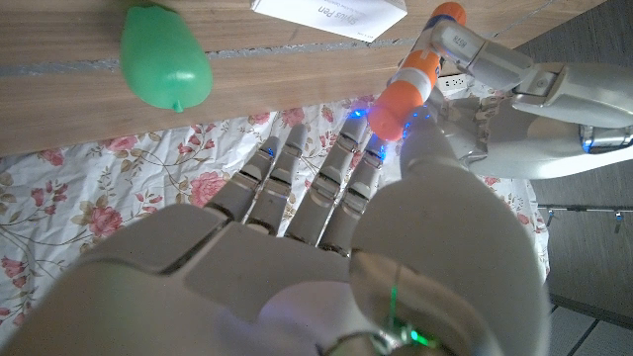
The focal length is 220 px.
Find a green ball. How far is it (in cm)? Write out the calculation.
Pixel: (166, 54)
Edges: (124, 76), (195, 38)
Apparent size = sqrt((195 - 124)^2 + (76 - 38)^2) = 81 px
Real size ≈ 6.4 cm
Distance from the camera = focal length * real size / apparent size = 220 * 6.4 / 81 = 17.4 cm
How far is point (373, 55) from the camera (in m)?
0.41
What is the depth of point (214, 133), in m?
0.51
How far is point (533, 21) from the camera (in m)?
0.47
